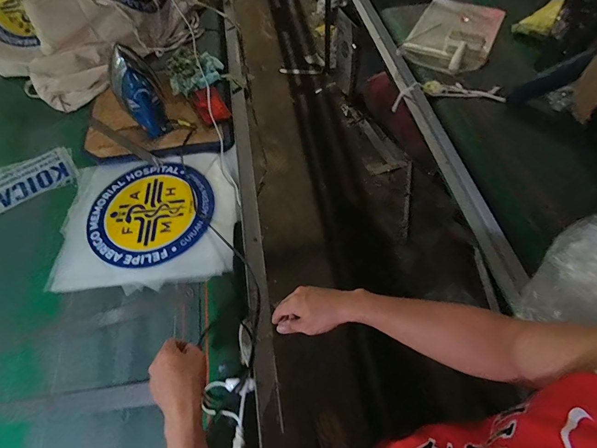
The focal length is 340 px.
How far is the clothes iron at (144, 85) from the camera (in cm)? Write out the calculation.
Edge pixels: (113, 45), (167, 133)
Physical span parallel to the image plane ≈ 25.7 cm
Span in pixels = √((167 − 113)² + (133 − 45)²) = 103 px
Distance = focal length × physical span / span in pixels = 340 × 25.7 / 103 = 84.8 cm
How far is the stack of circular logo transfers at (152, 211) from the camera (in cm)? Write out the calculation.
Edge pixels: (45, 288), (234, 147)
Physical span parallel to the image plane ≈ 56.1 cm
Span in pixels = √((234 − 45)² + (288 − 147)²) = 236 px
Distance = focal length × physical span / span in pixels = 340 × 56.1 / 236 = 80.8 cm
